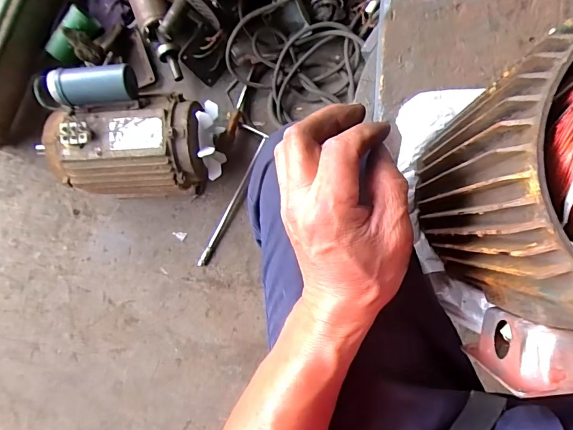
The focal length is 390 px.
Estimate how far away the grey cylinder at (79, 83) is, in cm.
58.4
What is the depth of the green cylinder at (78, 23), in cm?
72.4
